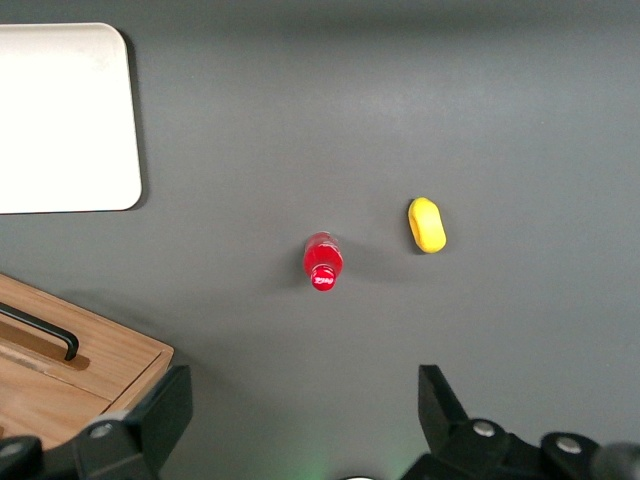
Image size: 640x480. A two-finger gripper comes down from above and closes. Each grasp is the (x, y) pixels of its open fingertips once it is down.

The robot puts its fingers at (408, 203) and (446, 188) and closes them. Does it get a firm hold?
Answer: No

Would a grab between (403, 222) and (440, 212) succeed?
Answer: Yes

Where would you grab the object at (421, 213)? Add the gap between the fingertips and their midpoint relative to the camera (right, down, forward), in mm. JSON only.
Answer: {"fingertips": [[404, 229], [443, 218]], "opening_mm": 63, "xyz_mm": [154, -25, 598]}

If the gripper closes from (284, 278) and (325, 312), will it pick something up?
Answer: No

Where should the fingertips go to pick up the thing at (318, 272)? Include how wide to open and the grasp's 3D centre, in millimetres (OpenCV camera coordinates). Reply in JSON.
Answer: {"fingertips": [[296, 285], [343, 251]], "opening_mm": 74, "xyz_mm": [-6, 36, 488]}

